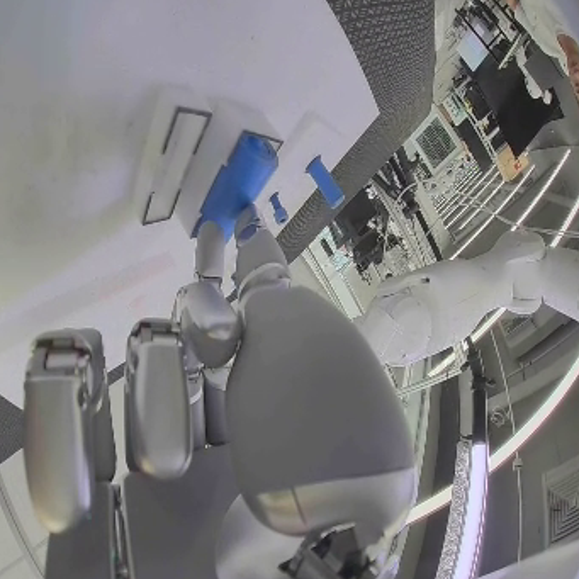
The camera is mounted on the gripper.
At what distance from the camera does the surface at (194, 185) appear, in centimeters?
From the viewpoint of this photo, the surface at (194, 185) is 11.2 centimeters away.
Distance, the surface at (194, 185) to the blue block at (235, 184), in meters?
The distance from the surface at (194, 185) to the blue block at (235, 184) is 0.022 meters.
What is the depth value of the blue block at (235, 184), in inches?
Seen from the camera, the blue block at (235, 184) lies at a depth of 4.6 inches.
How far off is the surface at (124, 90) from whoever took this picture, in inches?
In this image, the depth of the surface at (124, 90) is roughly 2.2 inches.
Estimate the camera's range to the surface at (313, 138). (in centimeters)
Measured from the camera, the surface at (313, 138) is 19.5 centimeters away.
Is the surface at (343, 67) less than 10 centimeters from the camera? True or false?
False.
